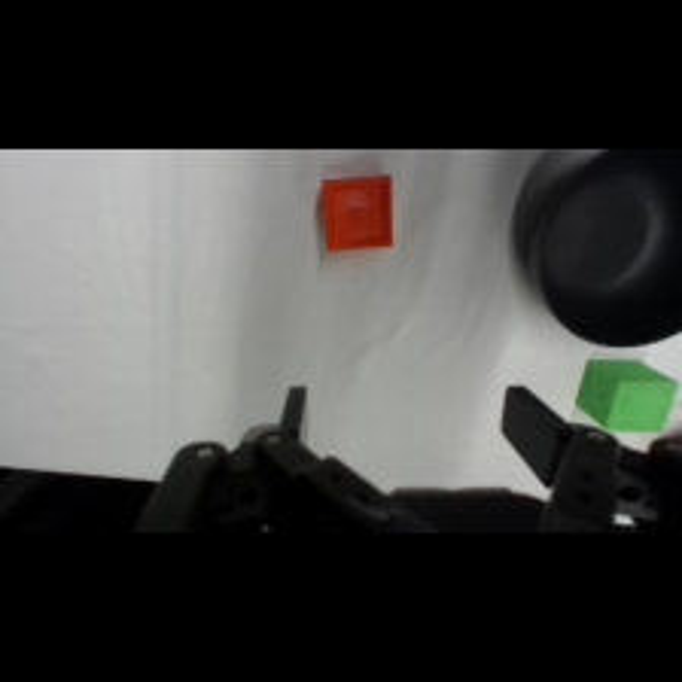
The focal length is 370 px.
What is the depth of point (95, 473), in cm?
45.0
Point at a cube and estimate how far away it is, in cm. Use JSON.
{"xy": [357, 211], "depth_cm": 29.9}
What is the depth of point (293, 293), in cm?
37.3
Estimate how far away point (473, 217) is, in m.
0.35
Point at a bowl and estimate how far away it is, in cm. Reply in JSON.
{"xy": [607, 251], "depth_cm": 35.5}
